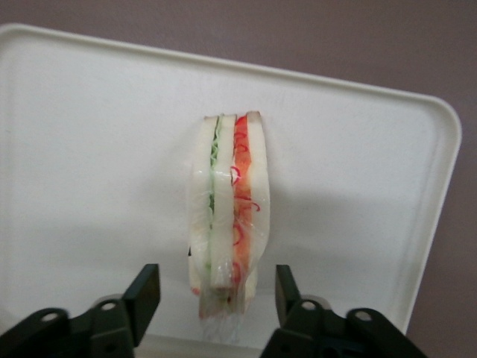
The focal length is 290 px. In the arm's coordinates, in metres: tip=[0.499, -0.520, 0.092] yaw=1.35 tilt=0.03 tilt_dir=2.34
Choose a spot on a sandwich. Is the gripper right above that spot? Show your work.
Sandwich: at (227, 216)
Going straight down, the gripper lands at: (220, 265)
Gap right in the picture ≈ 0.005 m
Gap up in the picture ≈ 0.028 m
Picture right, in the arm's axes = (cos(yaw), sin(yaw)) = (cos(1.35), sin(1.35)) = (0.219, 0.976)
Picture up, in the arm's axes = (-sin(yaw), cos(yaw)) = (-0.976, 0.219)
Move = gap right · picture right + gap up · picture up = 0.005 · (0.219, 0.976) + 0.028 · (-0.976, 0.219) = (-0.026, 0.011) m
New position = tip + move = (0.499, -0.520) + (-0.026, 0.011) = (0.473, -0.509) m
Distance to move = √((-0.026)² + 0.011²) = 0.028 m
Lined up (within 0.02 m)? 0.028 ≥ 0.02, so no
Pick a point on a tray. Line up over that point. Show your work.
Tray: at (90, 149)
Going straight down, the gripper lands at: (220, 265)
Gap right in the picture ≈ -0.109 m
Gap up in the picture ≈ 0.070 m
Picture right, in the arm's axes = (cos(yaw), sin(yaw)) = (cos(1.35), sin(1.35)) = (0.219, 0.976)
Picture up, in the arm's axes = (-sin(yaw), cos(yaw)) = (-0.976, 0.219)
Move = gap right · picture right + gap up · picture up = -0.109 · (0.219, 0.976) + 0.070 · (-0.976, 0.219) = (-0.092, -0.091) m
New position = tip + move = (0.499, -0.520) + (-0.092, -0.091) = (0.407, -0.611) m
Distance to move = √((-0.092)² + (-0.091)²) = 0.129 m
Lined up to begin with (within 0.02 m)? 0.129 ≥ 0.02, so no
